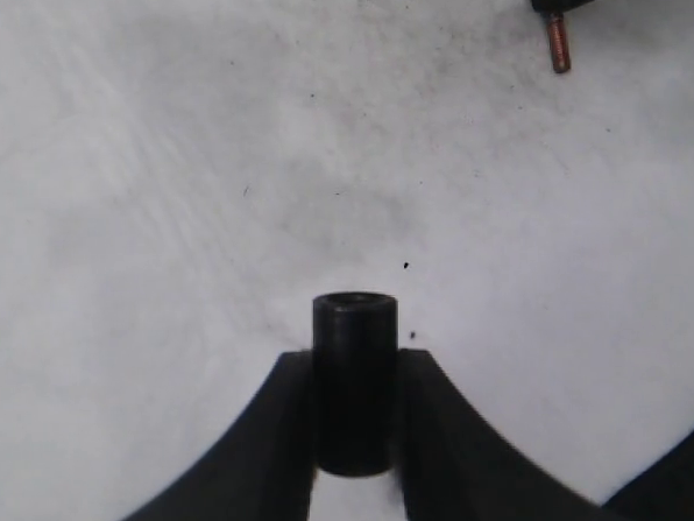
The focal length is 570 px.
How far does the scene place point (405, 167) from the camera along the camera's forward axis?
31.1cm

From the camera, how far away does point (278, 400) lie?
0.309ft

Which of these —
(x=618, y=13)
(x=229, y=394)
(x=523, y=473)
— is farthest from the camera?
(x=618, y=13)

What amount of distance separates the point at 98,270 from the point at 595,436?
10.50 inches

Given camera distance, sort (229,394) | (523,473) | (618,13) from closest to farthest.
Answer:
(523,473)
(229,394)
(618,13)

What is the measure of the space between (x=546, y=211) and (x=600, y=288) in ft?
0.169

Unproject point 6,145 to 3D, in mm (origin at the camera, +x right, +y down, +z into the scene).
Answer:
(-164, -56, 278)

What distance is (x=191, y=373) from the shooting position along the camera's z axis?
280 millimetres

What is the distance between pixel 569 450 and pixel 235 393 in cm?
17.5

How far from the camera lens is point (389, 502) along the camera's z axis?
28.9 cm

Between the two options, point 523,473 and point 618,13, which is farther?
point 618,13

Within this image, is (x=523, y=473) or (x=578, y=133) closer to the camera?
(x=523, y=473)

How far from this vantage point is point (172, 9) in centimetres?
29.9

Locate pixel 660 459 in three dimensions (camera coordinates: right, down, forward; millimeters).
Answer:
(167, 106, 315)

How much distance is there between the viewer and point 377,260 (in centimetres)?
30.2

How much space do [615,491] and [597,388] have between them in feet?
0.171

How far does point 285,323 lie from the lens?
290 mm

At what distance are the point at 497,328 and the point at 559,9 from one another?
0.611 feet

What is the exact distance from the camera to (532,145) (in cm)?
32.5

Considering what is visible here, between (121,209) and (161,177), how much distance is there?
24 mm

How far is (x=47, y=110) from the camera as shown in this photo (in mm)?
283

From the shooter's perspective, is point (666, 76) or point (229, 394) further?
point (666, 76)

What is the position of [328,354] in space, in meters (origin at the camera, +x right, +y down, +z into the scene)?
(-0.003, 0.018, 0.109)
